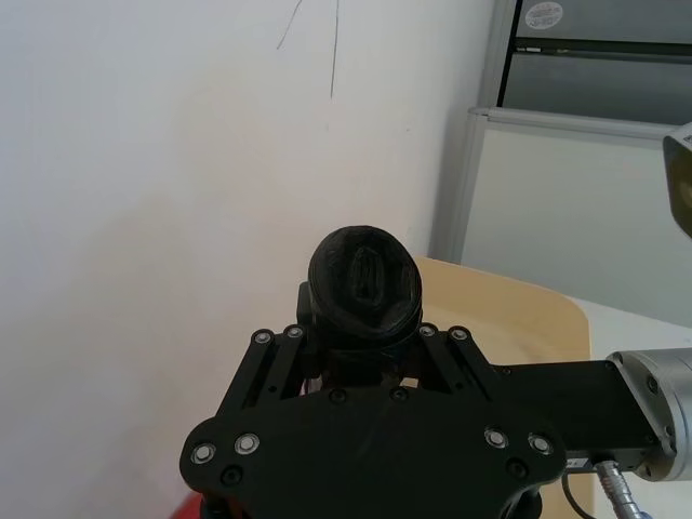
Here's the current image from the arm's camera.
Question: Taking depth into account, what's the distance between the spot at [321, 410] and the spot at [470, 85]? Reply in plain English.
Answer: The straight-line distance between the spot at [321, 410] and the spot at [470, 85] is 81.2 centimetres.

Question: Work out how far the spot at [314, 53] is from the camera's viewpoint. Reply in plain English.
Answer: The spot at [314, 53] has a depth from the camera of 28.7 centimetres.

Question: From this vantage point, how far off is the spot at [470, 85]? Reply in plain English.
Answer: The camera's distance to the spot at [470, 85] comes out to 79.7 centimetres.

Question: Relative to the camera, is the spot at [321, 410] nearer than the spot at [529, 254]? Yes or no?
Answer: yes

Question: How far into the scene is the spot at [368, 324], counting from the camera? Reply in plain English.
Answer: The spot at [368, 324] sits 15.1 centimetres from the camera.

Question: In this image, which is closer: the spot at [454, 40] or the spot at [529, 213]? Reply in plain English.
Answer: In the depth comparison of the spot at [454, 40] and the spot at [529, 213], the closer one is the spot at [454, 40].

